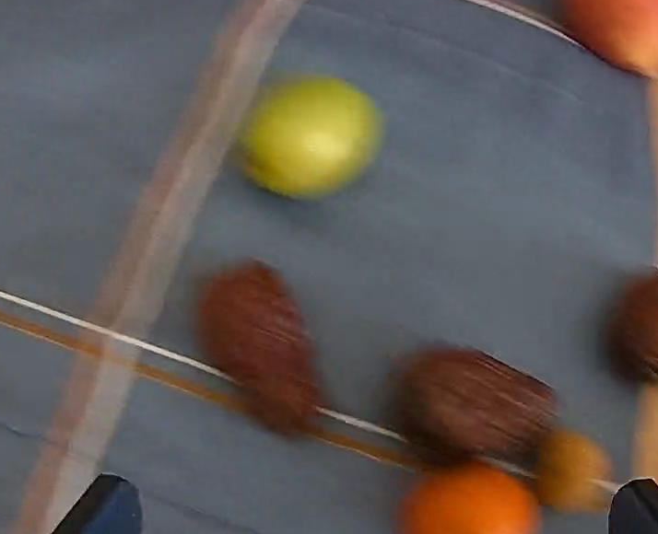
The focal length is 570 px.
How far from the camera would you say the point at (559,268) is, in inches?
Approximately 8 inches.
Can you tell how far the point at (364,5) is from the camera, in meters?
Looks like 0.25 meters.
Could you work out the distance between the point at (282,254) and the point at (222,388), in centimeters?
Roughly 5 centimeters.
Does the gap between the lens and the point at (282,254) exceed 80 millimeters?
Yep.
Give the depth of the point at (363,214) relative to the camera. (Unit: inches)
8 inches.
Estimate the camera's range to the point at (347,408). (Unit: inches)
About 7 inches from the camera.
